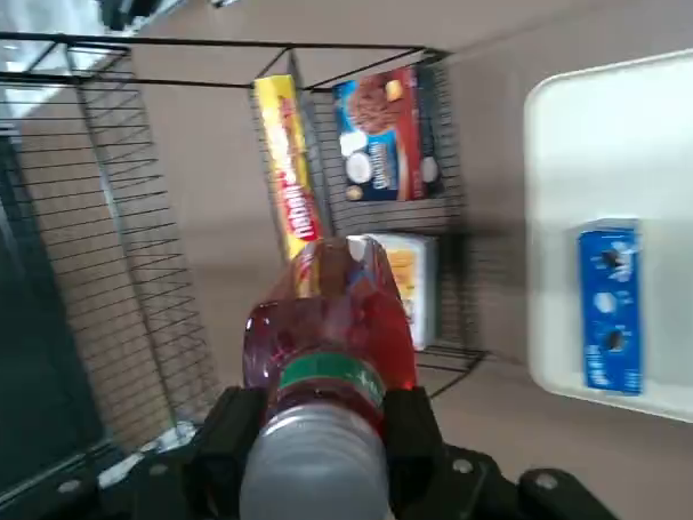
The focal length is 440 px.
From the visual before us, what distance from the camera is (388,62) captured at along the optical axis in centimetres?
58.7

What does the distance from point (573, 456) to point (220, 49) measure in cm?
84.2

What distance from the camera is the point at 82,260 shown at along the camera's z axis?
140.3 cm

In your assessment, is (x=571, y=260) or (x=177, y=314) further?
(x=177, y=314)

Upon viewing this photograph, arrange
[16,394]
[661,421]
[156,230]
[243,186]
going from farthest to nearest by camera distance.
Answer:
[16,394] → [156,230] → [243,186] → [661,421]

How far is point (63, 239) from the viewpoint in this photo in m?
1.459

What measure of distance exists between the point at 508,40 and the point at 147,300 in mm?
1055

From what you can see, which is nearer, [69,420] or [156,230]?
[156,230]

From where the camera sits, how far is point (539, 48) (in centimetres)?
47.6

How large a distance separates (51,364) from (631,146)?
1868 millimetres

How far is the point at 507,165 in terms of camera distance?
0.528 m

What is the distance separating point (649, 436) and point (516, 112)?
16.02 inches

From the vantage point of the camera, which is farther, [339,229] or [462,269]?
[339,229]

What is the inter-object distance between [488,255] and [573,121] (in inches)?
7.25

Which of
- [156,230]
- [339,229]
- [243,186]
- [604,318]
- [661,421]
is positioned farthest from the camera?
[156,230]

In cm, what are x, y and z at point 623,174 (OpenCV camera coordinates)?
(29.0, -9.0, 45.5)

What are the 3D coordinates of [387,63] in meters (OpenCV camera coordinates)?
(0.055, -0.261, 0.588)

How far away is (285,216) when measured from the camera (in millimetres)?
464

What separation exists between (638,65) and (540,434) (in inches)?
17.93

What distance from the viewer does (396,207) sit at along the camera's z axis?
0.637m

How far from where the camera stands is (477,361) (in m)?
0.613

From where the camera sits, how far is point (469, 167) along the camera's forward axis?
1.826 ft

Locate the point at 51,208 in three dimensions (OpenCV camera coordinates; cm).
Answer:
(-96.4, -16.8, 145.3)
